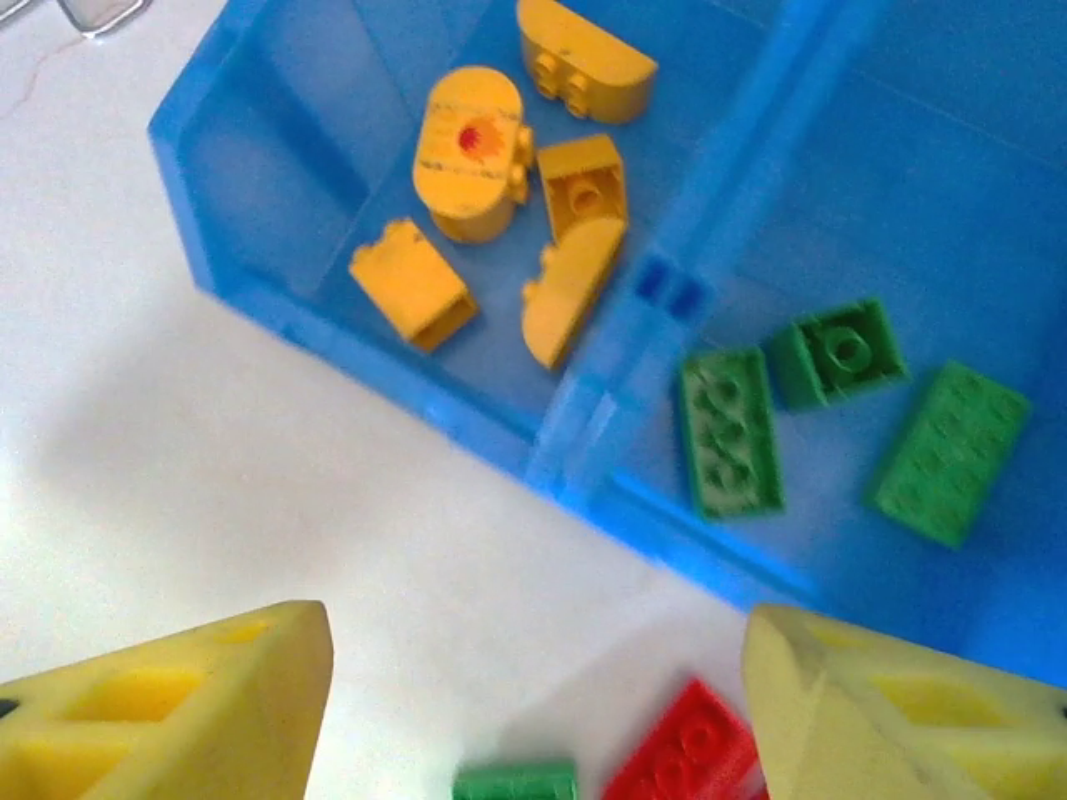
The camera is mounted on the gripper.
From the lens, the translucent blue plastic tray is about 27.8 cm away.
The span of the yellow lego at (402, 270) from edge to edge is 3.1 cm.
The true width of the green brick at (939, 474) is 3.5 cm.
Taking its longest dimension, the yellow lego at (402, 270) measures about 4.8 cm.
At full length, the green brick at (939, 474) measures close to 6.3 cm.
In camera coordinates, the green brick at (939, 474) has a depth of 24.3 cm.
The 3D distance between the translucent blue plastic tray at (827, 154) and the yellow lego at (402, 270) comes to 18.6 cm.
